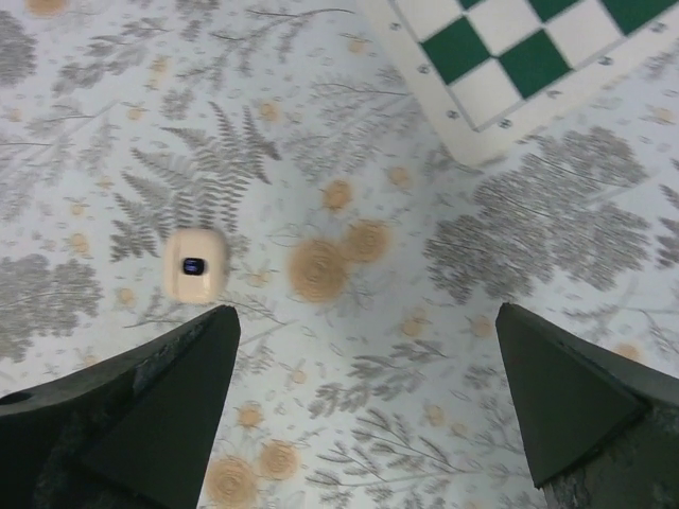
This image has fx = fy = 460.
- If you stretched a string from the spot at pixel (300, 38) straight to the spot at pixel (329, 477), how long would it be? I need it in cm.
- Just about 31.7 cm.
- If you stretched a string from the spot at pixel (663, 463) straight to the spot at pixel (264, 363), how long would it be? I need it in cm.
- Just about 29.7 cm.
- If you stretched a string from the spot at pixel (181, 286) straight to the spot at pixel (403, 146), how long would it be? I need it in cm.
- Just about 18.4 cm.
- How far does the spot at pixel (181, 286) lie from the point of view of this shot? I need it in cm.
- It's about 32.9 cm away.
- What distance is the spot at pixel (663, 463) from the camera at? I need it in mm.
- Depth: 63 mm.
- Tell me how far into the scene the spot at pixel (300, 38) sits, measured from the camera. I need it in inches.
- It's 13.2 in away.
